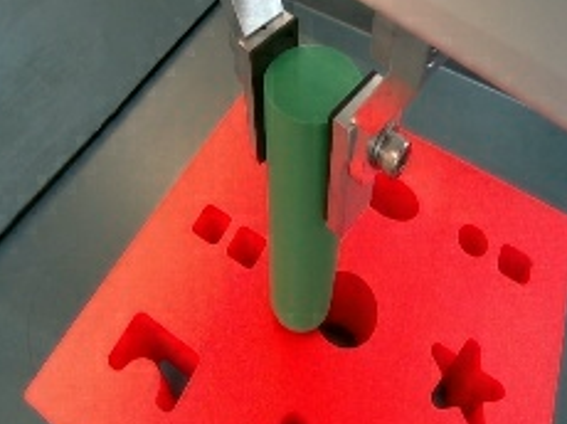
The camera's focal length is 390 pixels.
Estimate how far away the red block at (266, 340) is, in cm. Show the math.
True size ≈ 24.6 cm
Opposite edges: (80, 316), (557, 379)
Size in the image = √((557 − 80)² + (379 − 316)²) = 481 px
Depth = focal length × true size ÷ size in the image = 390 × 24.6 ÷ 481 = 19.9 cm
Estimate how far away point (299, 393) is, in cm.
18.7
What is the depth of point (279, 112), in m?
0.12
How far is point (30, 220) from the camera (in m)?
0.28
